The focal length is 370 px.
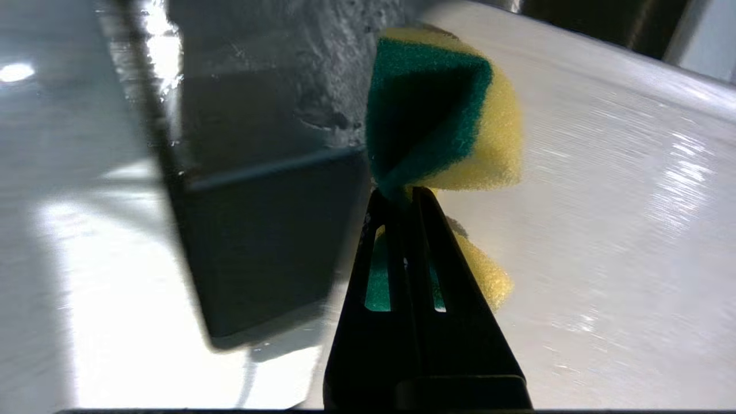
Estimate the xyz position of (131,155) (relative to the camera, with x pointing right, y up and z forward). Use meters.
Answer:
(-0.111, 0.027, 0.174)

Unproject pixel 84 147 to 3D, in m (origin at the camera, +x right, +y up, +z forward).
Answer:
(-0.123, 0.029, 0.160)

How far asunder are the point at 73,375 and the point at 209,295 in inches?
3.19

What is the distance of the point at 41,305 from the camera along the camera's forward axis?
7.11 inches

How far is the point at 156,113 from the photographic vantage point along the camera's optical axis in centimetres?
17.6

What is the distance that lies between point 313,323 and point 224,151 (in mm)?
143

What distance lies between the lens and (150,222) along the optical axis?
0.629 feet

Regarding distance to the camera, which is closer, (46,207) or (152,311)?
(46,207)

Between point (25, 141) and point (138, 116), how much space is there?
0.137ft

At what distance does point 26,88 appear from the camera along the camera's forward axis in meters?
0.14

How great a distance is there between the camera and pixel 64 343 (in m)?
0.20

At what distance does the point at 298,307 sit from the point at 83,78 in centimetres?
18.0

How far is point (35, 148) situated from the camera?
0.498ft

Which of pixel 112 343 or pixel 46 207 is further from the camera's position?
pixel 112 343

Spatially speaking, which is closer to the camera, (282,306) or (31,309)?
(31,309)

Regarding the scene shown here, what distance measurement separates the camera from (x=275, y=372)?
0.28 m

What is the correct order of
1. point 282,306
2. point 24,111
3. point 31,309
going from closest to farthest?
1. point 24,111
2. point 31,309
3. point 282,306

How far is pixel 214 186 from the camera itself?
0.21m

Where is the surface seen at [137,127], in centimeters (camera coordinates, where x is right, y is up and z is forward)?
(-10.7, 3.9, 17.1)

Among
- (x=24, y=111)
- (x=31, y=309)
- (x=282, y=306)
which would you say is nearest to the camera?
(x=24, y=111)

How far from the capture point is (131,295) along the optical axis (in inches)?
8.01

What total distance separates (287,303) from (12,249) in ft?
0.48
